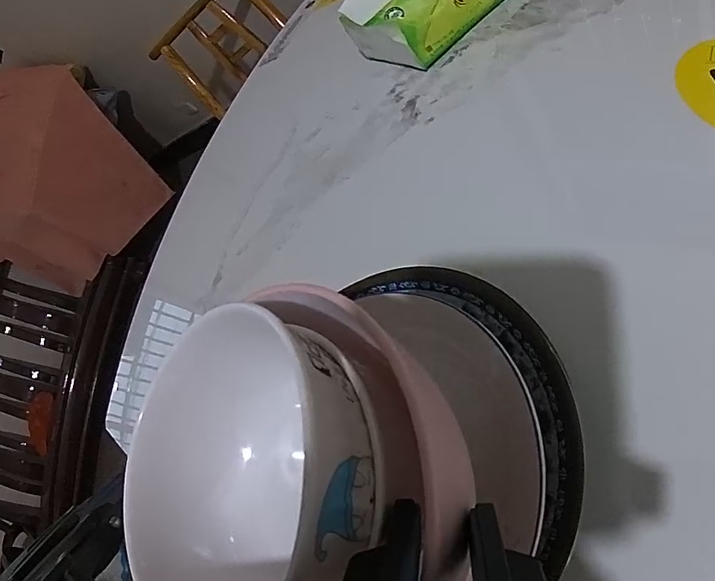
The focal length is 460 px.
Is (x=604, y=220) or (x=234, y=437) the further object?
(x=604, y=220)

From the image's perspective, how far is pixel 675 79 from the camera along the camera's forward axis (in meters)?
0.20

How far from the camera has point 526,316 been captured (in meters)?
0.18

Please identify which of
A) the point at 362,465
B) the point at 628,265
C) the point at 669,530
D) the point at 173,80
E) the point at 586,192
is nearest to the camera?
the point at 362,465

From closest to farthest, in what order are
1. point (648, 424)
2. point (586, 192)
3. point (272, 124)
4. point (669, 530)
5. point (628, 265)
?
1. point (669, 530)
2. point (648, 424)
3. point (628, 265)
4. point (586, 192)
5. point (272, 124)

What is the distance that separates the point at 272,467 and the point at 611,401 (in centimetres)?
14.0

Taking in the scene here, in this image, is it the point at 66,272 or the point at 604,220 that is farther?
the point at 66,272

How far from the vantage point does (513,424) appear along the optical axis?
0.493 feet

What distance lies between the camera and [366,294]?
0.23m

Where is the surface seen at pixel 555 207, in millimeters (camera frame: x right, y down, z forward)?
(99, -46, 219)

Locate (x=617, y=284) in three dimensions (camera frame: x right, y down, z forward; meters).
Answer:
(0.115, -0.007, 0.183)

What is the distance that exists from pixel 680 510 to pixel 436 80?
32.6 centimetres

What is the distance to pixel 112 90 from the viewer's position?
1.88 meters

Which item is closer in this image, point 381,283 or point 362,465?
point 362,465

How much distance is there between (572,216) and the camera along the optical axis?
211 mm

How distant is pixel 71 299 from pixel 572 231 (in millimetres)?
2829

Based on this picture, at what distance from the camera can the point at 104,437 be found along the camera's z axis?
6.469 ft

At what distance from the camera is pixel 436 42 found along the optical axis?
323 mm

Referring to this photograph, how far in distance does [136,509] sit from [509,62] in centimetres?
33.9

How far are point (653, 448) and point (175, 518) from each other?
0.19 meters

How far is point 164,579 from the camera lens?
13.2 cm

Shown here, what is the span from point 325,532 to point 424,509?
1.10 inches

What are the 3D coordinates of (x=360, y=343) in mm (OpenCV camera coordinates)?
(1, 15, 128)
